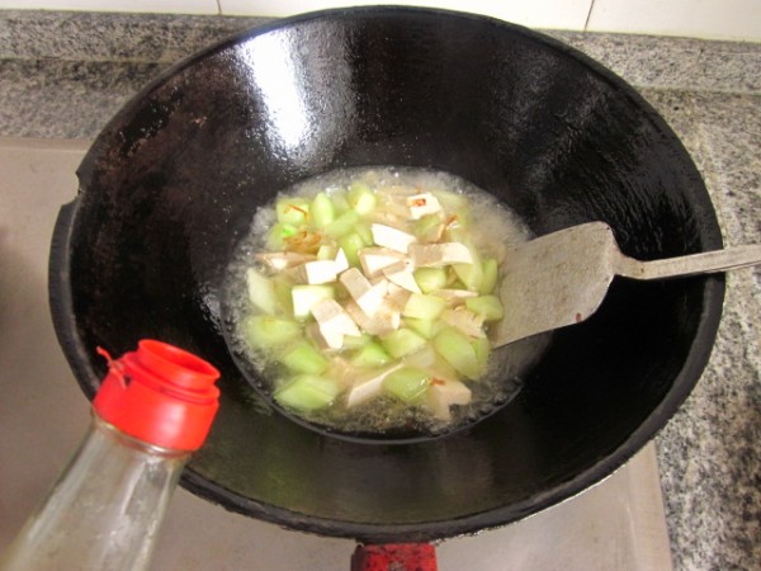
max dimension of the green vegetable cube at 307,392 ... 3.1 cm
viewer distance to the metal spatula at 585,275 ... 44.5 cm
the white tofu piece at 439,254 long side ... 3.1 cm
